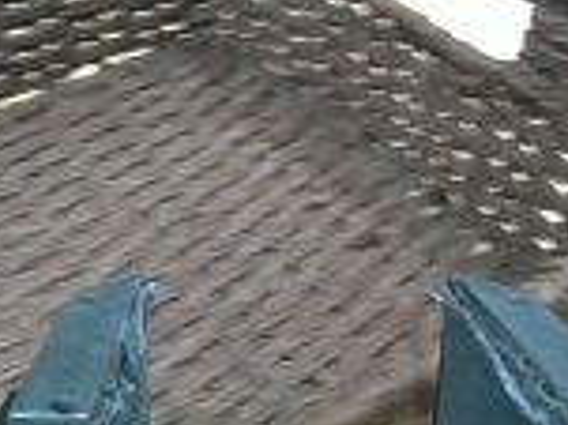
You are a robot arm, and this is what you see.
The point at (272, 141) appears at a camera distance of 13.0 in.
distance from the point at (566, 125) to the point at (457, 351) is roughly 7.4 in
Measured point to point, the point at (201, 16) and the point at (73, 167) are 4.2 in apart.
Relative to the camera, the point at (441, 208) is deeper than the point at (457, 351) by 8.2 in.
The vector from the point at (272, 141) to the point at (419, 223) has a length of 2.7 in.
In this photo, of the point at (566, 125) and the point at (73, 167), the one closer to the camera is the point at (566, 125).
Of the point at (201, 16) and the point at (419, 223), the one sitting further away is the point at (201, 16).
